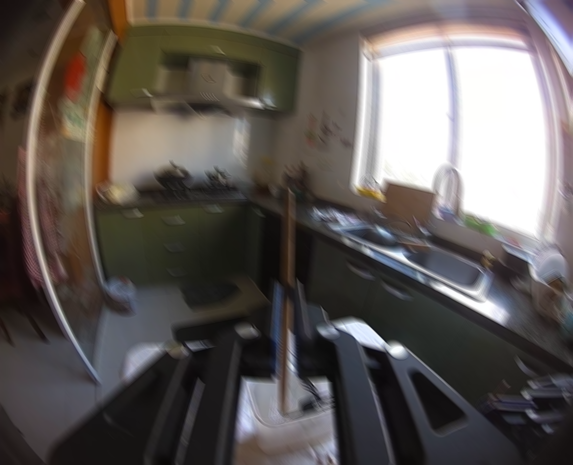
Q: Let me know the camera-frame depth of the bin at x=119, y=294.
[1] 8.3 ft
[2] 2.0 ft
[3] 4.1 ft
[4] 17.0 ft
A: [3]
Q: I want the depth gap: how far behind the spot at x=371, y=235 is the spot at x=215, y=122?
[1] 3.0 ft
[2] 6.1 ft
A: [1]
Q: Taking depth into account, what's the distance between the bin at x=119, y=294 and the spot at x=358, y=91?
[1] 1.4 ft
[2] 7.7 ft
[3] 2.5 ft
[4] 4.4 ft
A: [2]
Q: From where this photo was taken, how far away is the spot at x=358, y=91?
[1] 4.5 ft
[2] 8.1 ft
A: [1]
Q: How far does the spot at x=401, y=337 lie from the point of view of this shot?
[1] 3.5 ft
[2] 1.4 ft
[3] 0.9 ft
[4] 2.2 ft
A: [4]
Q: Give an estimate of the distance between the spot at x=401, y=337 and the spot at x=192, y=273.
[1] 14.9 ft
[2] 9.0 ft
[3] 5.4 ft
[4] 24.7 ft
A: [3]
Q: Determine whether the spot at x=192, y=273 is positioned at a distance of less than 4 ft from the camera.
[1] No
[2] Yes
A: [1]
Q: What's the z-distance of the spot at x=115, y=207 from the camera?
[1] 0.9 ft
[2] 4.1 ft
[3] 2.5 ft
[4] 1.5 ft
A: [2]
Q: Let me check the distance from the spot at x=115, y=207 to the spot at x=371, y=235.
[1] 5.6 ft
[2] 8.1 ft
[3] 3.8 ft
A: [1]
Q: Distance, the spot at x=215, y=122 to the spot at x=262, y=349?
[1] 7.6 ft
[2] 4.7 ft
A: [1]
